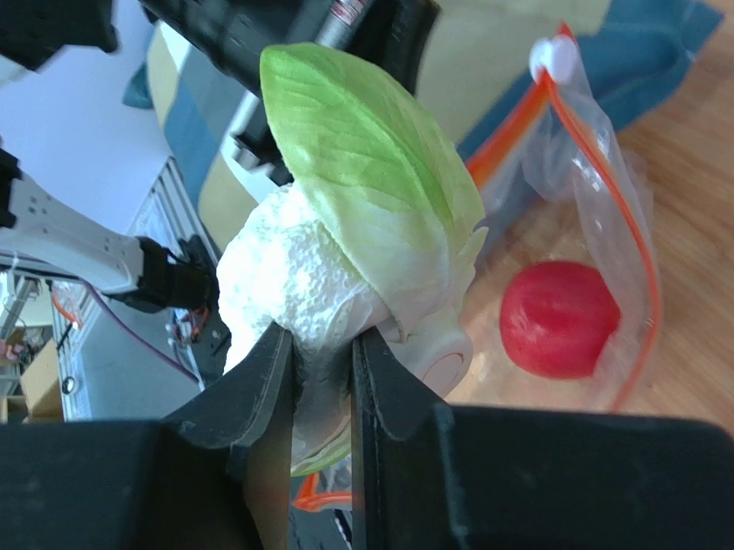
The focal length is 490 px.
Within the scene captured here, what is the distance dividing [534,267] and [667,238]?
8.6cm

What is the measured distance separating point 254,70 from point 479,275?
279mm

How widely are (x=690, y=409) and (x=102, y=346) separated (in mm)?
945

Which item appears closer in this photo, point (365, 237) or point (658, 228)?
point (365, 237)

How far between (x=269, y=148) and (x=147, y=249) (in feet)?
1.473

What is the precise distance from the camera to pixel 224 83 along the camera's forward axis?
45.9 cm

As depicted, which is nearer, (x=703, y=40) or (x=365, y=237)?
(x=365, y=237)

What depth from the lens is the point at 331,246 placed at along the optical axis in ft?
0.422

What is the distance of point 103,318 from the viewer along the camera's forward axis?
94.5cm

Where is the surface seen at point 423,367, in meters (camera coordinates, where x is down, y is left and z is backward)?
(0.028, -0.016, -0.150)

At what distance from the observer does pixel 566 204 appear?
0.399 m

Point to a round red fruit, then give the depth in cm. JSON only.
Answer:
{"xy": [559, 319], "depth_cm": 34.1}

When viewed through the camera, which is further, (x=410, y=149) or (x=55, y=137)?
(x=55, y=137)

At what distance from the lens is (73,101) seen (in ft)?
2.376

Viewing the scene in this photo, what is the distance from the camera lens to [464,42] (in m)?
0.326

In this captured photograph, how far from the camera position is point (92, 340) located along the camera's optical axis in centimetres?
96.5

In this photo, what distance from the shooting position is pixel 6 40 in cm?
21.6

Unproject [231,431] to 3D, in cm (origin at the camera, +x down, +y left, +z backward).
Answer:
(2.3, 2.0, -7.1)
